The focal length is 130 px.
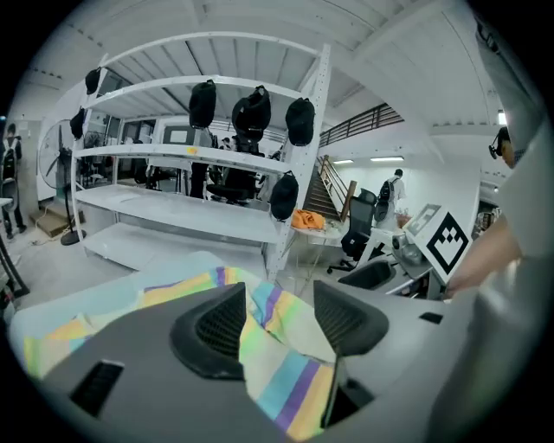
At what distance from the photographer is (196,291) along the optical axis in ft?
0.782

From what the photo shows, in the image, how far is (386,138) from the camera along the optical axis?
264.2cm

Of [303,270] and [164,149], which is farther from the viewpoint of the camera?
[303,270]

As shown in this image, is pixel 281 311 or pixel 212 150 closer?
pixel 281 311

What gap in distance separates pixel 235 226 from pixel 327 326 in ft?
2.533

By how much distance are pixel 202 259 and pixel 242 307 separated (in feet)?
1.115

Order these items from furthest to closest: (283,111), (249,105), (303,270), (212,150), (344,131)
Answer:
1. (344,131)
2. (303,270)
3. (283,111)
4. (212,150)
5. (249,105)

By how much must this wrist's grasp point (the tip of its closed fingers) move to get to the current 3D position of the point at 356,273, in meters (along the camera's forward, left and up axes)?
(0.094, -0.132, -0.043)

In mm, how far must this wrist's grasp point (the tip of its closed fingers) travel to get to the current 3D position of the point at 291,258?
1516

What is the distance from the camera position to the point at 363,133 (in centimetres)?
307.5

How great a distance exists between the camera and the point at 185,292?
0.223m

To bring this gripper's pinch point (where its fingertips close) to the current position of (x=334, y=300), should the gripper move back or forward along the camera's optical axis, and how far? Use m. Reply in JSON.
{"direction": "back", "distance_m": 0.042}

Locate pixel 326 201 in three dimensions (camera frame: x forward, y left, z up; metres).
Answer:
(4.251, -1.652, 0.661)

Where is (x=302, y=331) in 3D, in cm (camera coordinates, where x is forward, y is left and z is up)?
(21.4, -4.9, -22.6)

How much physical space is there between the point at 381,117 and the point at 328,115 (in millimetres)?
2155

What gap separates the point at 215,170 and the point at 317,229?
1.561 m

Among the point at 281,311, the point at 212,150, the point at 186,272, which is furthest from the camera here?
the point at 212,150

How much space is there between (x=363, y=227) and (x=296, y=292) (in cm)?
110.8

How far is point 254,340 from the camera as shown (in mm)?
176

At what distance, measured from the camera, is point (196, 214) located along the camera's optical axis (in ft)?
2.563

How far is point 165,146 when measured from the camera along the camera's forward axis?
507 millimetres

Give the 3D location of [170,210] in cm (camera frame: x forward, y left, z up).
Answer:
(71.5, 70.4, 6.5)

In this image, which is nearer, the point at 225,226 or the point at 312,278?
the point at 225,226

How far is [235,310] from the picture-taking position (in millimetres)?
79

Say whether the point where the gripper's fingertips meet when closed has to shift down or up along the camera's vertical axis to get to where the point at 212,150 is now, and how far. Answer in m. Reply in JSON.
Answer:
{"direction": "up", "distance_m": 0.408}

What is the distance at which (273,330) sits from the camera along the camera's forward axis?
193mm

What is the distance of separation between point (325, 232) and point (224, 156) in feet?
2.596
